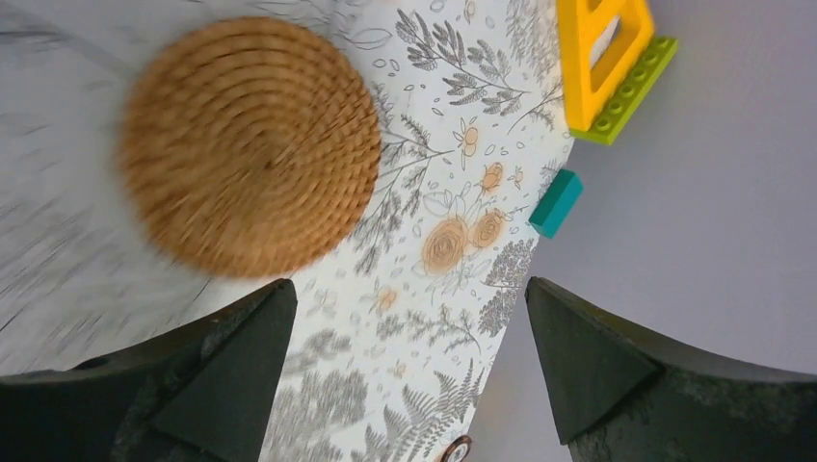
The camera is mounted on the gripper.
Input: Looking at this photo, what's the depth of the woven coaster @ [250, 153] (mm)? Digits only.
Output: 164
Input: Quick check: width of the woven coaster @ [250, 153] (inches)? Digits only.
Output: 4.0
